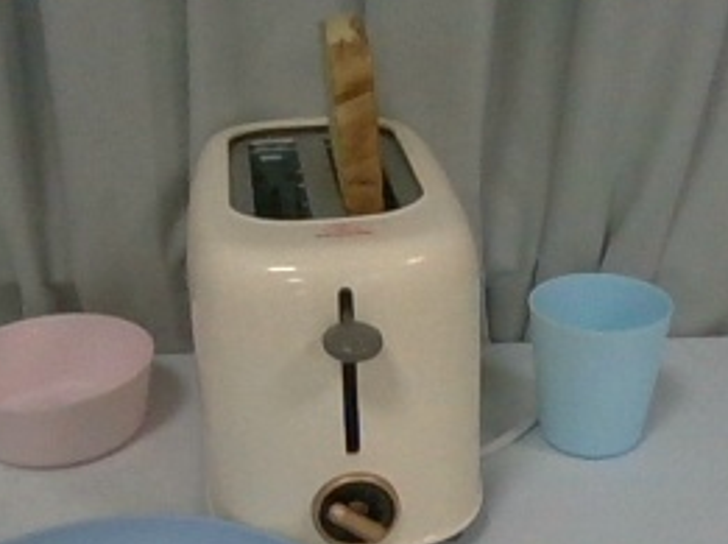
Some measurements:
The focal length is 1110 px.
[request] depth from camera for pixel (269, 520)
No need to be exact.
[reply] The camera is 50cm from pixel (269, 520).
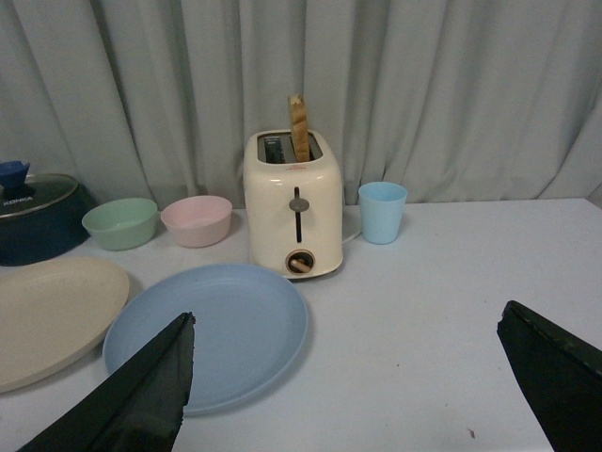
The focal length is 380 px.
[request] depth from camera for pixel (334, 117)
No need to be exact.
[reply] The camera is 60cm from pixel (334, 117).
